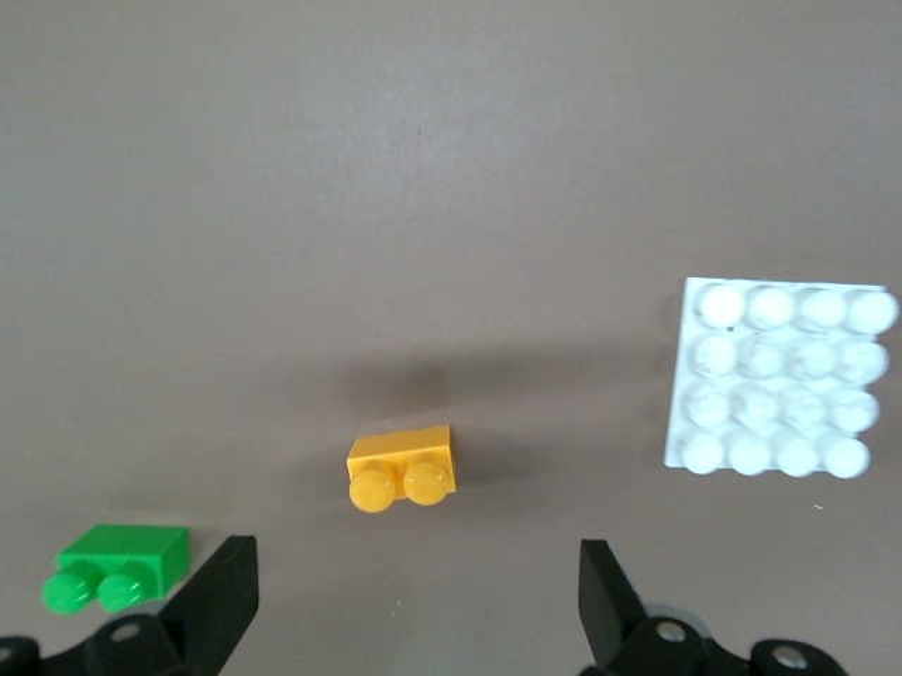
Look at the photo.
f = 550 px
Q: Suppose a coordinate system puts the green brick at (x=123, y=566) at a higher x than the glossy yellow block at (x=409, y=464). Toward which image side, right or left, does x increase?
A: left
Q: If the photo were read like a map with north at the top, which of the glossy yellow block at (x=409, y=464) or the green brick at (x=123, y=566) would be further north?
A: the glossy yellow block
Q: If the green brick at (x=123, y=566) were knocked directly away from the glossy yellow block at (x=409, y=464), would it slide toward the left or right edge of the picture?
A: left
